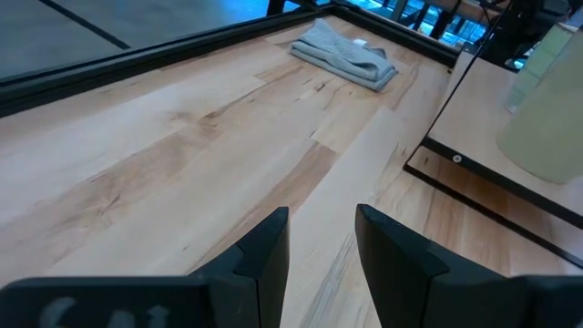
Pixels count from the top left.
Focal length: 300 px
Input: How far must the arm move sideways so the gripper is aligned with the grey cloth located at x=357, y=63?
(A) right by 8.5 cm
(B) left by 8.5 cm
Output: (A)
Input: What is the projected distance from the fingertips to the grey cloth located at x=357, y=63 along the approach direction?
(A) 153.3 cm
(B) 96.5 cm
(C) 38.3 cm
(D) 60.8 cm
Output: (C)
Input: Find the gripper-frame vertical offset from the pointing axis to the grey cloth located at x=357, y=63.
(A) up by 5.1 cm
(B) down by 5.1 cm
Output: (A)
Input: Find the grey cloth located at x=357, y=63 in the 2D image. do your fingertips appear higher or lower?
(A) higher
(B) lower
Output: (B)
